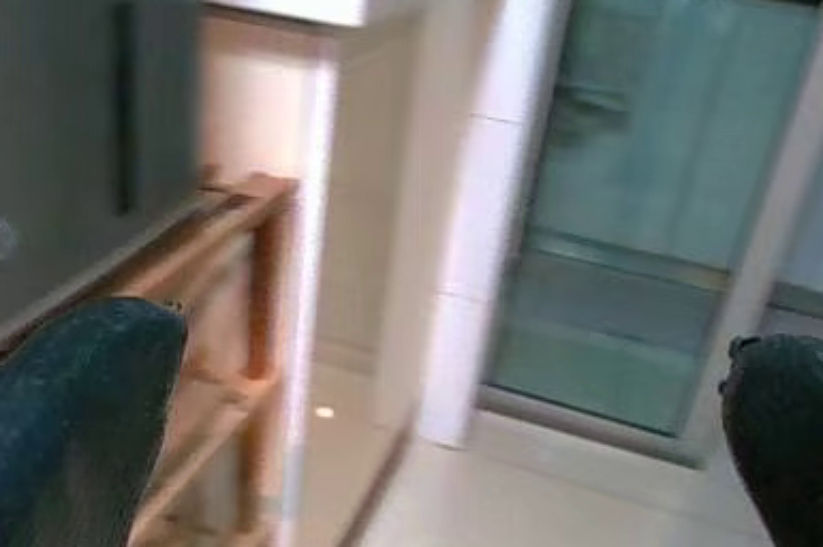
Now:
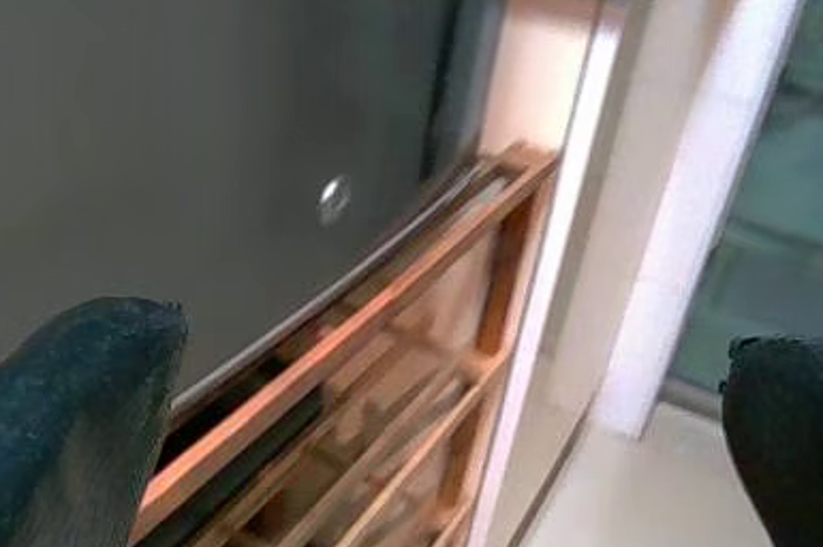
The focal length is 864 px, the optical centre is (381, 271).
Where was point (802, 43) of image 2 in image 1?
[572, 65]
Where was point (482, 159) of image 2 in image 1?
[215, 191]
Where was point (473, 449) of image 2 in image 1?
[261, 473]
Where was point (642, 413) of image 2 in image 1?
[461, 423]
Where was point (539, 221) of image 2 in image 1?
[285, 245]
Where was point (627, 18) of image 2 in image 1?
[343, 50]
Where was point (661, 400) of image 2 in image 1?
[481, 409]
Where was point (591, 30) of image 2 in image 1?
[313, 64]
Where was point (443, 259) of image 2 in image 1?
[161, 288]
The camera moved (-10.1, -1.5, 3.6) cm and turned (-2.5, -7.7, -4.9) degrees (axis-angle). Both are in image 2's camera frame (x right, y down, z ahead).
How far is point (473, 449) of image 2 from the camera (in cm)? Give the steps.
Match in image 1: (261, 473)
Lens distortion: small
With the camera's turn undone = (261, 473) rotated by (2.5, 7.7, 4.9) degrees = (363, 426)
Parallax in x = 363 - 473 = -110 px
Pixels from centre = 363 - 381 = -18 px
Depth = (focal length * move right - pixels from centre * move ahead) / parallax = (864 * (-10.1) - (-18) * 3.6) / (-110) = (-8726.4 - (-64.8)) / (-110) = -8661.6 / (-110) = 78.7 cm
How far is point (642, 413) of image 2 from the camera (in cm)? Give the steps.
Match in image 1: (461, 423)
Lens distortion: small
With the camera's turn undone = (461, 423) rotated by (2.5, 7.7, 4.9) degrees = (567, 398)
Parallax in x = 567 - 642 = -75 px
Pixels from centre = 567 - 381 = 186 px
Depth = (focal length * move right - pixels from centre * move ahead) / parallax = (864 * (-10.1) - 186 * 3.6) / (-75) = (-8726.4 - 669.6) / (-75) = -9396 / (-75) = 125.3 cm
